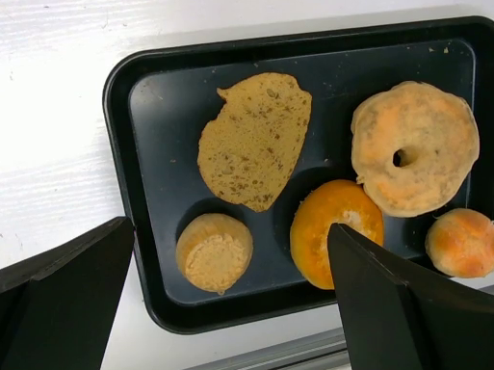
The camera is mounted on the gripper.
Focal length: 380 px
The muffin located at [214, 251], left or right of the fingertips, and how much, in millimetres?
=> left by 18 mm
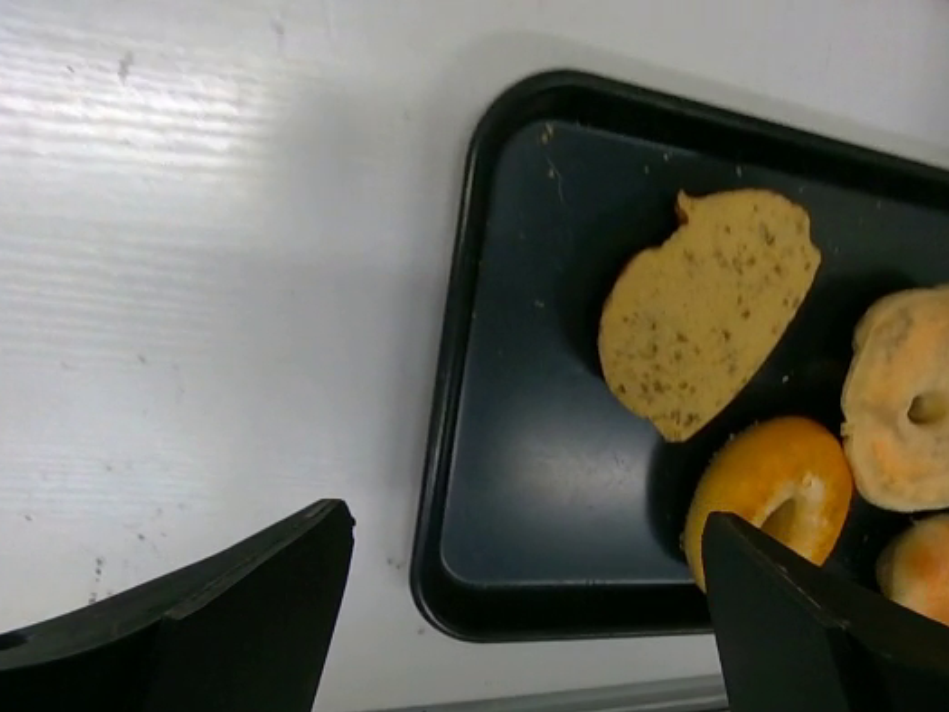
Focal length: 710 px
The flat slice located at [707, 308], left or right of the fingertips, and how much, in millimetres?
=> right by 70 mm
